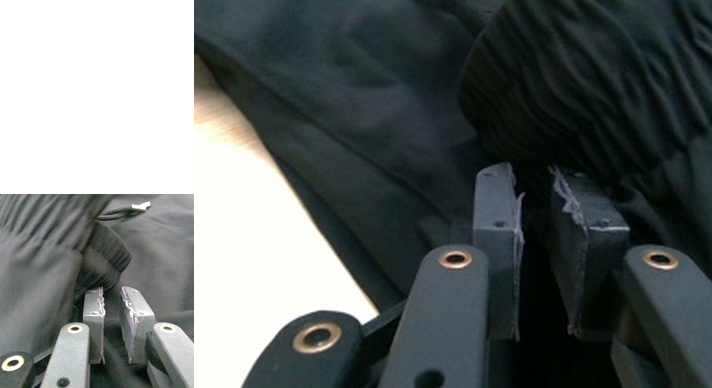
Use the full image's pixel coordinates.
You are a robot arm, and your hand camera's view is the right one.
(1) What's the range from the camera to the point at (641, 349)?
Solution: ~67 millimeters
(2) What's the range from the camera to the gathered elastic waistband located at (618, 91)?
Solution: ~105 millimeters
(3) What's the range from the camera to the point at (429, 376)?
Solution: ~51 millimeters
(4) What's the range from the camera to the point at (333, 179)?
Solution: ~138 millimeters
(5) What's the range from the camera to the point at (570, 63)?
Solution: ~95 millimeters
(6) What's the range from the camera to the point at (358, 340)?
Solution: ~59 millimeters
